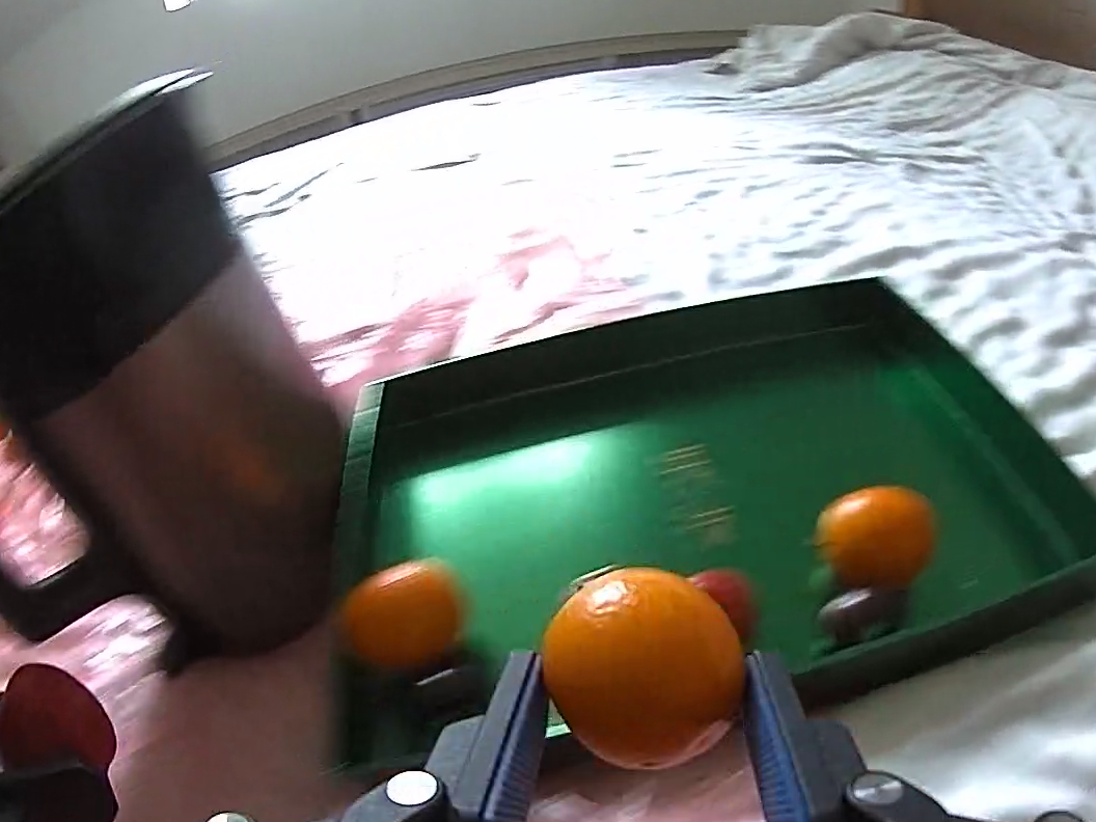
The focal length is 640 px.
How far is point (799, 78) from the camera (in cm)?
91.6
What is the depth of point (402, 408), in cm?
33.3
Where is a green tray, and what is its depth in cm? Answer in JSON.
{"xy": [686, 440], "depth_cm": 30.7}
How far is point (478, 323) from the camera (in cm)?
38.8
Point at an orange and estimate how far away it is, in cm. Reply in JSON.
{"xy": [646, 669], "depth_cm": 10.4}
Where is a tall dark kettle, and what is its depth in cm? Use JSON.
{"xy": [109, 309], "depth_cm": 14.5}
